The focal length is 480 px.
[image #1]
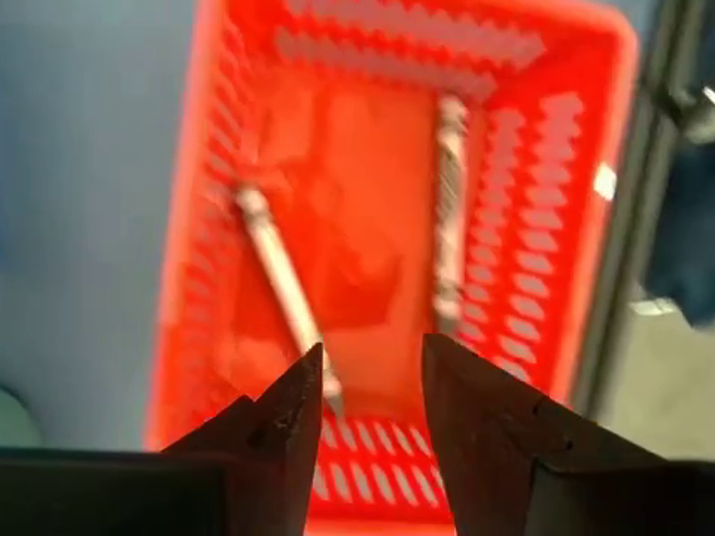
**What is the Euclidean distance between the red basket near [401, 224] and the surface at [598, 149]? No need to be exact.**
Approx. 69 millimetres.

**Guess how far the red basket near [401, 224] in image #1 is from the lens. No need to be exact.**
Approx. 184 millimetres.

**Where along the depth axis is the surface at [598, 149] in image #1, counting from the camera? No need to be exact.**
Approx. 140 millimetres.

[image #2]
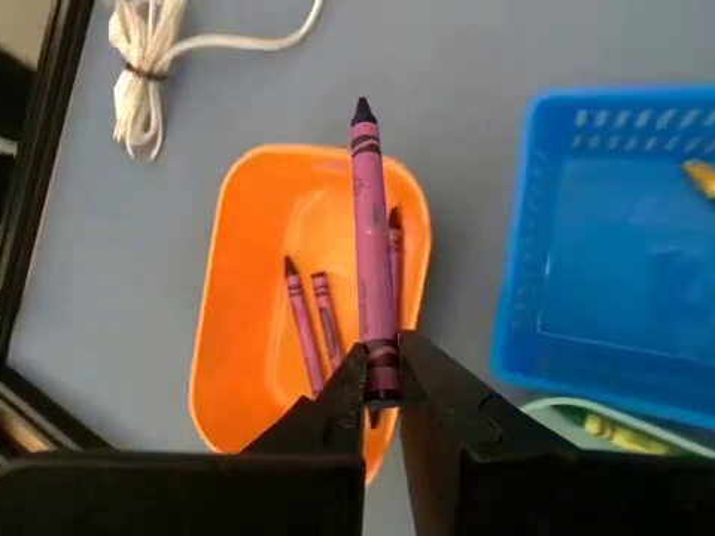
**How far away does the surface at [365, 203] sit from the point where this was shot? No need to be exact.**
Approx. 119 millimetres.

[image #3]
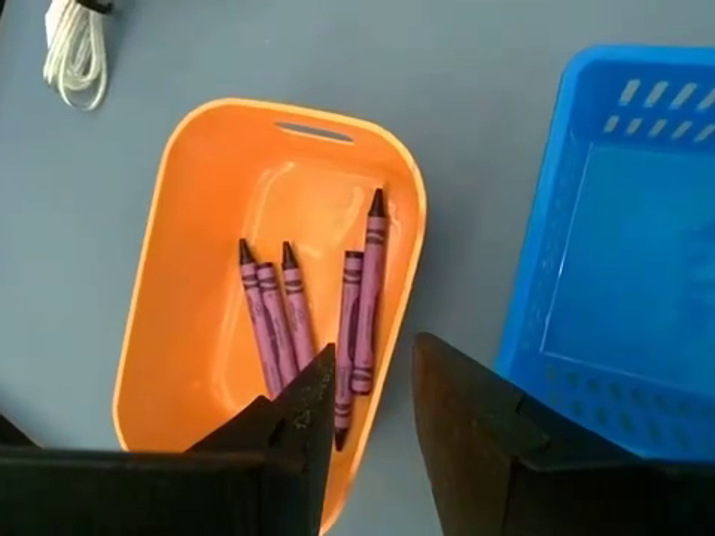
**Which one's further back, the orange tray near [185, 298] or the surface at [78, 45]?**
The surface at [78, 45].

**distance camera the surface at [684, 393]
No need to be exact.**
Approx. 184 millimetres.

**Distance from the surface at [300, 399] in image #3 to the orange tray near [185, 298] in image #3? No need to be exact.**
Approx. 156 millimetres.

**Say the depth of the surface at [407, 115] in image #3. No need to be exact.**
Approx. 215 millimetres.

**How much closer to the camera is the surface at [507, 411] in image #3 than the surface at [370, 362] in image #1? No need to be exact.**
116 millimetres.

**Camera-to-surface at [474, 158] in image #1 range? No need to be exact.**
Approx. 186 millimetres.

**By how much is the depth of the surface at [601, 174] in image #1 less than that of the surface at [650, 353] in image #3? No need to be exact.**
47 millimetres.

